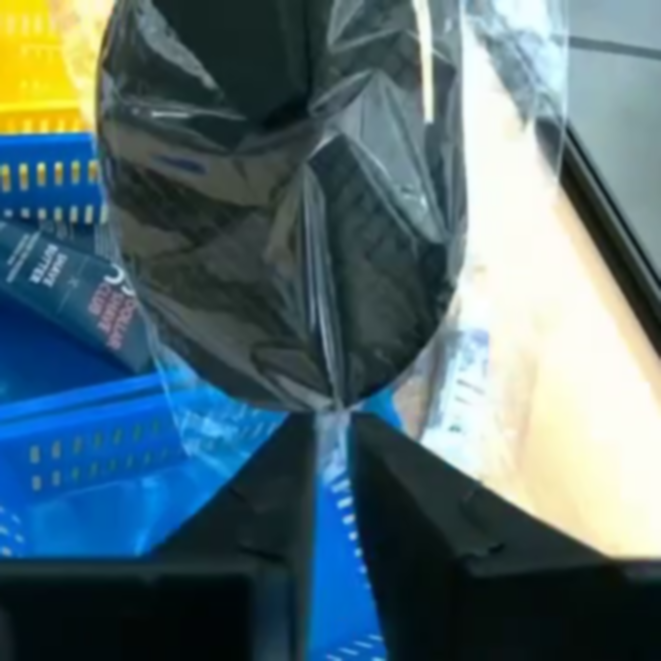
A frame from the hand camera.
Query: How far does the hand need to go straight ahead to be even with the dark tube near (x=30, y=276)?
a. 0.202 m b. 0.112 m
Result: b.
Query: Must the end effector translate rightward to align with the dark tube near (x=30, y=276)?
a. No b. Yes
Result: a.
